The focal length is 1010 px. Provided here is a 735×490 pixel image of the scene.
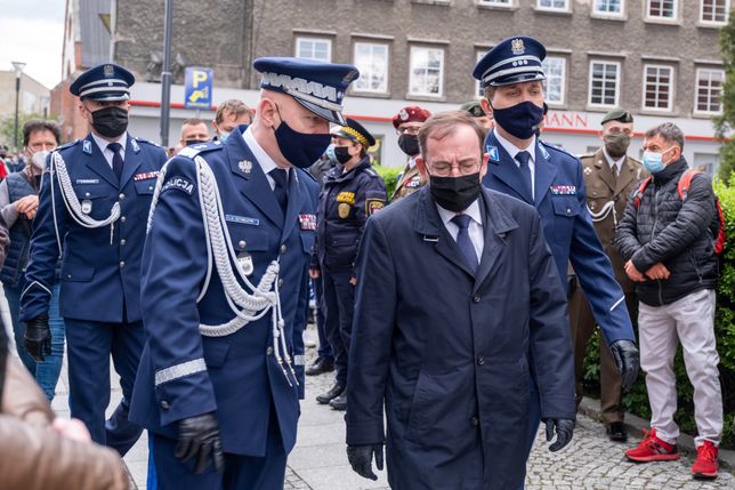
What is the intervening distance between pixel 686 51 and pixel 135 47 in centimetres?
2026

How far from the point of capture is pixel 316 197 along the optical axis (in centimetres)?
398

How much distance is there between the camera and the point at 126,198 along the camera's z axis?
5.84m

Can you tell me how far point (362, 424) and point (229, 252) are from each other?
2.56ft

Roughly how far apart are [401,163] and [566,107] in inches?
270

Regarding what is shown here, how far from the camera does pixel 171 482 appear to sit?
3.53 metres

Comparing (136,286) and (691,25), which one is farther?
(691,25)

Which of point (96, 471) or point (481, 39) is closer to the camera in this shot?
point (96, 471)

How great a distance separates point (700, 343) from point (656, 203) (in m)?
0.99

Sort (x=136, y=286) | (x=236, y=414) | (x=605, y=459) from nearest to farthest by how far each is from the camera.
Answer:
1. (x=236, y=414)
2. (x=136, y=286)
3. (x=605, y=459)

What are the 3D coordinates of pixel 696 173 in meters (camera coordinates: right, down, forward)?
(2.17, -0.47, 6.66)

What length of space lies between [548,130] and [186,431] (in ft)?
113

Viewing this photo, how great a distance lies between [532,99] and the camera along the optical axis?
187 inches

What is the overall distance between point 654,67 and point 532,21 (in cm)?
513

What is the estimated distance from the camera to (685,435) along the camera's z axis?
7160 millimetres

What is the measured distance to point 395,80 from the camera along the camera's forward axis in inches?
1388

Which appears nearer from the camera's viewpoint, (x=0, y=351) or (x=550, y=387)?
(x=0, y=351)

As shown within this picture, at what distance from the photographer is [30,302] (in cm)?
579

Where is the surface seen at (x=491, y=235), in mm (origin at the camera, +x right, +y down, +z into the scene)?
(459, -34, 3748)

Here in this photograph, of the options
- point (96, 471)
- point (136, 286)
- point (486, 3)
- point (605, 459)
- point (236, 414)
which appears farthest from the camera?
point (486, 3)

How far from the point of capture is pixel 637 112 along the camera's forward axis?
37.7m

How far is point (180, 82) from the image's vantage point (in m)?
33.7

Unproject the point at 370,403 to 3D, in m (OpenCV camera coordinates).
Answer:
(0.01, 0.57, 3.64)
